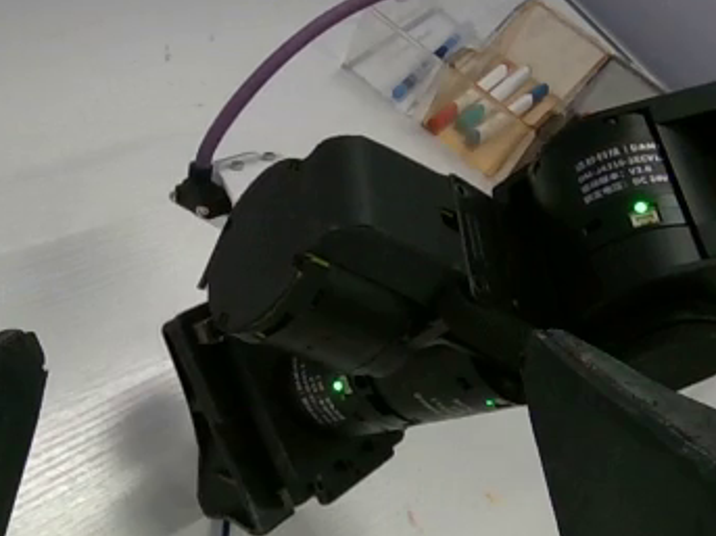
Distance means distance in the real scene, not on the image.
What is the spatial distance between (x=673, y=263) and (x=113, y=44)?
1.552 feet

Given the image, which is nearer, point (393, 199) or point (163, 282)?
point (393, 199)

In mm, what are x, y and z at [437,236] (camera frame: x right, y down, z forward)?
(23, -9, 241)

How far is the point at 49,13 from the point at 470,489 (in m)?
0.438

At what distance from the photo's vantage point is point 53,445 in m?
0.406

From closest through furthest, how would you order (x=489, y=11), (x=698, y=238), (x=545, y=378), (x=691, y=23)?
(x=545, y=378) → (x=698, y=238) → (x=489, y=11) → (x=691, y=23)

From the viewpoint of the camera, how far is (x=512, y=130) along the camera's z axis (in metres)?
0.613

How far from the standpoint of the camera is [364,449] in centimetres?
35.7

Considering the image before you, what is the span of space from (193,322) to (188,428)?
0.125 metres

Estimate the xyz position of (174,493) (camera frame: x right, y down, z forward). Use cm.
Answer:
(-9.5, 11.6, 41.7)

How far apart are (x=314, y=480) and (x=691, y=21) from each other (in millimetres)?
694

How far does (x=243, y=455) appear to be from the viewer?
33.7 centimetres

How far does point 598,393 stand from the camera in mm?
116

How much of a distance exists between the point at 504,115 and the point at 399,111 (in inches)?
3.42

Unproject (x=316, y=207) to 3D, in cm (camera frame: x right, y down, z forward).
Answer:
(-1.2, -1.7, 23.0)

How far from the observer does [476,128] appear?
629 mm

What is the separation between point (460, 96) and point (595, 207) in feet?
1.301

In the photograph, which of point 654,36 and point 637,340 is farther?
point 654,36

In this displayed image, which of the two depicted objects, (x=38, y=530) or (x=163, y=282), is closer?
(x=38, y=530)

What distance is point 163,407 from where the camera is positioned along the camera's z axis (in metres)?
0.440

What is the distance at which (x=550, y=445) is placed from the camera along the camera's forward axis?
14.4 centimetres

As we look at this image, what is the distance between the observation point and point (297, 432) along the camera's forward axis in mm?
333

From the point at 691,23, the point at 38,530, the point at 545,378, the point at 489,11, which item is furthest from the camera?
the point at 691,23
